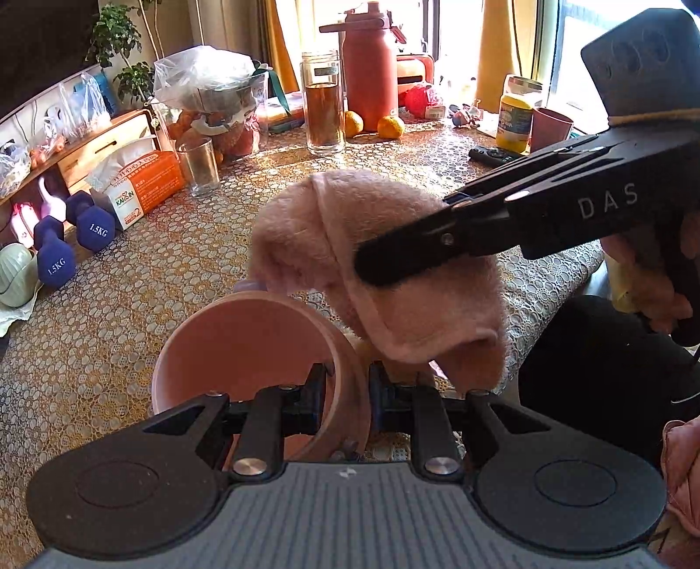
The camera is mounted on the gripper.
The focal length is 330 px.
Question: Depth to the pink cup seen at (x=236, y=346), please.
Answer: 160 mm

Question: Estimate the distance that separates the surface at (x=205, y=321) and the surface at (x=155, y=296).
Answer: 199 mm

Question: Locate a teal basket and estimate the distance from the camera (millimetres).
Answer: not in this picture

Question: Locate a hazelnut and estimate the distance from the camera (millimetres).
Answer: no hazelnut in this image

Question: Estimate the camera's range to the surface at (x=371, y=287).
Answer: 135 mm

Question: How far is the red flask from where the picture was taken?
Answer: 487 mm

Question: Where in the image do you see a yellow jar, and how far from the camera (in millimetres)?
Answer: (x=516, y=116), 439 mm

